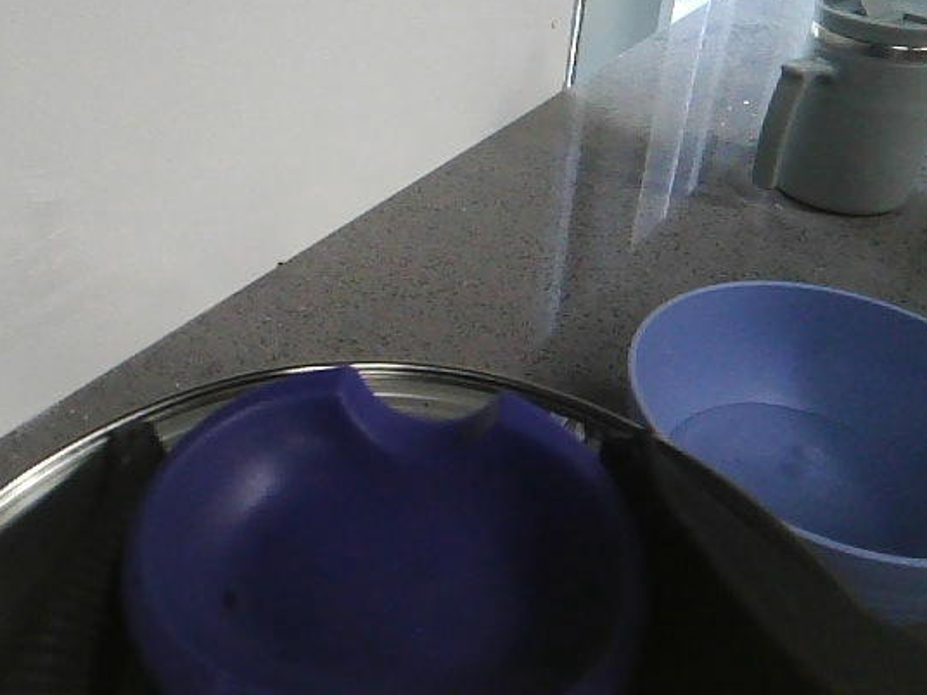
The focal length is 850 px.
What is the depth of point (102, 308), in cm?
40.4
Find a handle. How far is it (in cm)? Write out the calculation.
Pixel: (801, 73)
Opposite edges: (752, 174), (814, 59)
Apparent size = √((814 - 752)² + (174 - 59)²) = 131 px
Physical size ≈ 8.0 cm
Distance = focal length · physical size / apparent size = 850 · 8.0 / 131 = 51.9 cm
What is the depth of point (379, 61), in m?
0.510
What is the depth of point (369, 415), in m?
0.104
